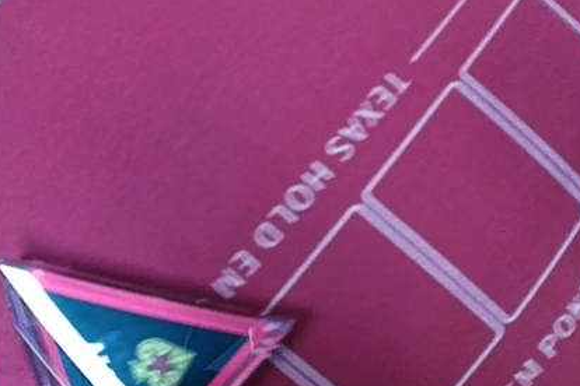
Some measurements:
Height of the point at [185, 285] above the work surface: 0.0 inches.
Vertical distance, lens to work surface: 4.1 inches.
